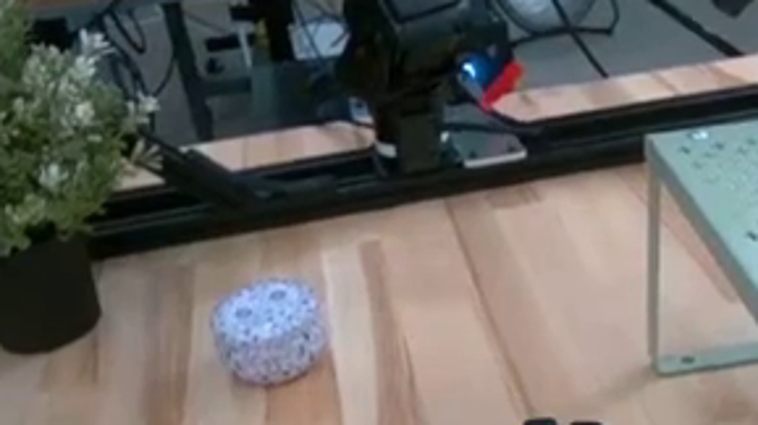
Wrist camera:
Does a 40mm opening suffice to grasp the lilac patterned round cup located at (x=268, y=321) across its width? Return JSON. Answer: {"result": false}
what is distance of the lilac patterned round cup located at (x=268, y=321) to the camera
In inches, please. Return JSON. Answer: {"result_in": 18.9}
